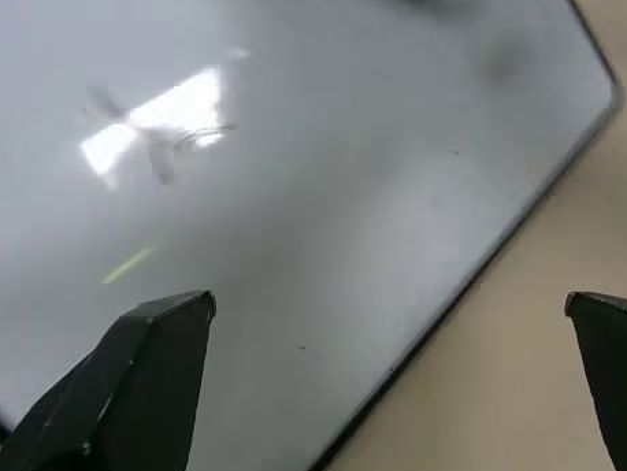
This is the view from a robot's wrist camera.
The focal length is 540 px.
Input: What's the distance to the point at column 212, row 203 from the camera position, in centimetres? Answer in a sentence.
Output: The point at column 212, row 203 sits 16.3 cm from the camera.
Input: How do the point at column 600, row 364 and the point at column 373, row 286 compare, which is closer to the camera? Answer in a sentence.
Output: The nearer to the camera, of the point at column 600, row 364 and the point at column 373, row 286, is the point at column 600, row 364.
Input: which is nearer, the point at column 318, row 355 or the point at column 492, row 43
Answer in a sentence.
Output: Looking at the point at column 318, row 355 and the point at column 492, row 43, the camera sits closer to the point at column 318, row 355.
